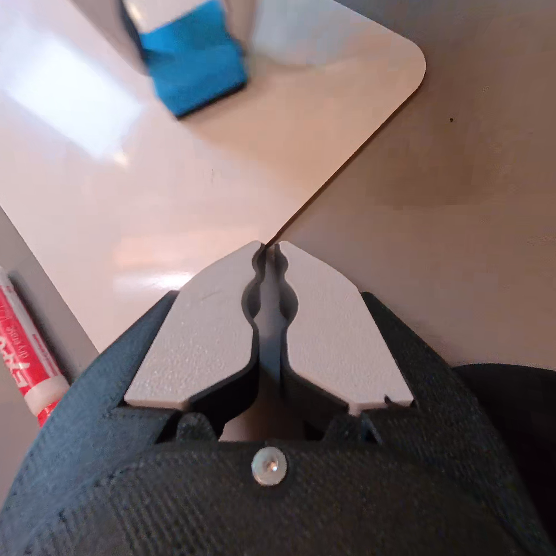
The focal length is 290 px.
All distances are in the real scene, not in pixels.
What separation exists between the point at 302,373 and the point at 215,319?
0.098 ft

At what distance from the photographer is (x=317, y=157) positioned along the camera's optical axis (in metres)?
0.151

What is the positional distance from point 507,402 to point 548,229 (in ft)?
0.249

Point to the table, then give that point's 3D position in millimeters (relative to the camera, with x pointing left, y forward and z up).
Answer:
[490, 218], at (-94, 132, 27)

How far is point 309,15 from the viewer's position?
0.550ft

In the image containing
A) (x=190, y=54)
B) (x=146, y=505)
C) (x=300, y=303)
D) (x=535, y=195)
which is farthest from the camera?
(x=190, y=54)

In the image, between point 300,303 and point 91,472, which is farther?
point 300,303

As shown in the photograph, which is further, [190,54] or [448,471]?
[190,54]

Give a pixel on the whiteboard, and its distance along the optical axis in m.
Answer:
(80,157), 0.181 m

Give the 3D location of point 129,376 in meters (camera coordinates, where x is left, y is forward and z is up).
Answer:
(0.035, 0.069, -0.023)

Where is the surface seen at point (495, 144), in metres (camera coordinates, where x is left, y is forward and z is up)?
(-0.101, 0.137, 0.063)

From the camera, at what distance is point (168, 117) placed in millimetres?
173

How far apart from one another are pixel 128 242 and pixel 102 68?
131mm

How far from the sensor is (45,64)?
202mm

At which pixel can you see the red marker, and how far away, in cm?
(14,343), 14.9 cm

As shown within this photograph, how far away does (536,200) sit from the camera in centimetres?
13.0

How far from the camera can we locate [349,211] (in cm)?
14.4

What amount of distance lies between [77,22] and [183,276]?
21.8cm

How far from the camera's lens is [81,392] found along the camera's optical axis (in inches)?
2.58

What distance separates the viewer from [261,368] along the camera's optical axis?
139 millimetres
